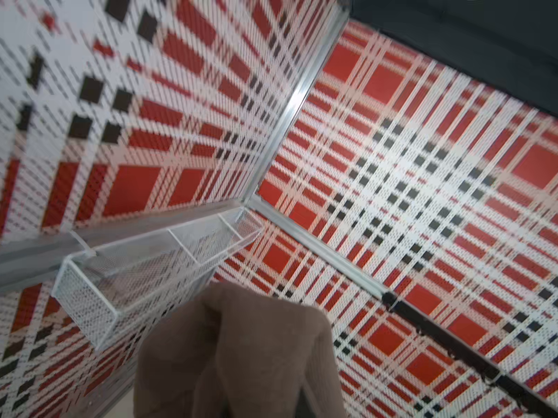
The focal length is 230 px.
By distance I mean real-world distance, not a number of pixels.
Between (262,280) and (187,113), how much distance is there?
0.543m

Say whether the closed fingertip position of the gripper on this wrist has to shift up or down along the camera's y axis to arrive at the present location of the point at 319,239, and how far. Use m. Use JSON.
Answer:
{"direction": "down", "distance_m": 0.031}

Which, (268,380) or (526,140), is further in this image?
(526,140)

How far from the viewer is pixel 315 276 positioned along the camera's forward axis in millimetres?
690

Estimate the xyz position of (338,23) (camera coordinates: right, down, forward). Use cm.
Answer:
(14.2, -42.0, 57.3)

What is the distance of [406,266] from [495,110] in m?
0.373

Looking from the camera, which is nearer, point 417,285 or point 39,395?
point 39,395

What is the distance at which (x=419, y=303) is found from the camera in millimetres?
627

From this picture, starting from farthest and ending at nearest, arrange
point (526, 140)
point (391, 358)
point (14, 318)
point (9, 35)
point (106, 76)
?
point (391, 358) > point (526, 140) > point (14, 318) > point (106, 76) > point (9, 35)

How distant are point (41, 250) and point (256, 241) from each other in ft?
1.737

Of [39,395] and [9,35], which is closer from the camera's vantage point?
[9,35]

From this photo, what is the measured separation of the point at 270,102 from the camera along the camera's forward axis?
0.513 meters

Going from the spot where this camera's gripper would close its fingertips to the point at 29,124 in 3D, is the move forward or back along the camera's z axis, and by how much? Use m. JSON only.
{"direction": "forward", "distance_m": 0.074}

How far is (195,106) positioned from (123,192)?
143mm

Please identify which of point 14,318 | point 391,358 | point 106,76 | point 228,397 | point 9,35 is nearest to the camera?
point 228,397

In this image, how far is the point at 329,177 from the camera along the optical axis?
0.634 metres

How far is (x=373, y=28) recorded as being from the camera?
0.559 meters

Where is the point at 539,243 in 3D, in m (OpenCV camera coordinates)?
(0.559, 0.070, 0.543)

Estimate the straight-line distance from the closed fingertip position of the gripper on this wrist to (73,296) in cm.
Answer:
24.2

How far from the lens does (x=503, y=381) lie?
1.868 ft

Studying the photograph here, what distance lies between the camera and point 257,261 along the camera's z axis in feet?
2.389

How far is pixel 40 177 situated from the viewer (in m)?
0.195

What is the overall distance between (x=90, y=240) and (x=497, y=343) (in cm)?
84.8

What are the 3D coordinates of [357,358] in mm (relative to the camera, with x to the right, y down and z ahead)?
(227, 409, 705)

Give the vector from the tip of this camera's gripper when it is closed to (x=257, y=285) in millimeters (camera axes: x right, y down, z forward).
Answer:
(-63, 176, 647)

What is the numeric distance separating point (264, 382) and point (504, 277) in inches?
28.66

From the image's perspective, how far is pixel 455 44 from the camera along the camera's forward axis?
1.715 feet
